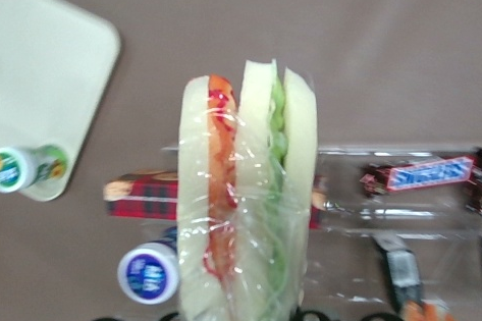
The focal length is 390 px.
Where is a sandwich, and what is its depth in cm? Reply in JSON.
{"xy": [246, 232], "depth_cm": 12.6}
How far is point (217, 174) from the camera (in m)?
0.131
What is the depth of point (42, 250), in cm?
56.9
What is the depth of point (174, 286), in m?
0.364
